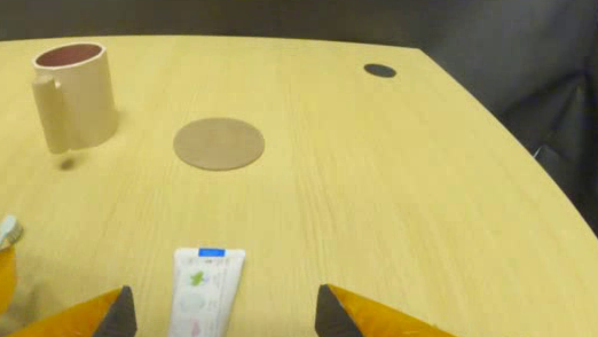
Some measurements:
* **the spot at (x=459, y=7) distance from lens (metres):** 0.599
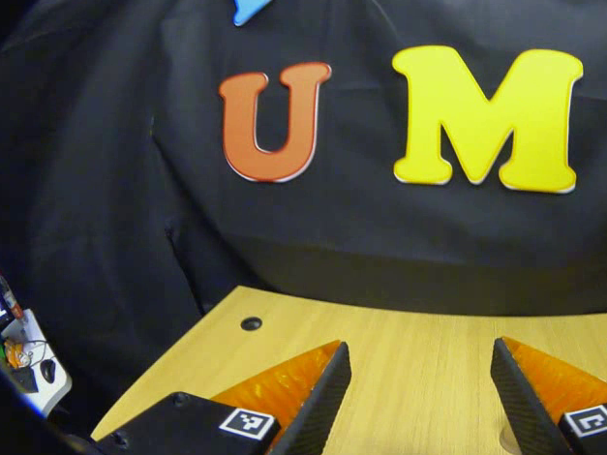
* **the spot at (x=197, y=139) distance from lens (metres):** 0.395
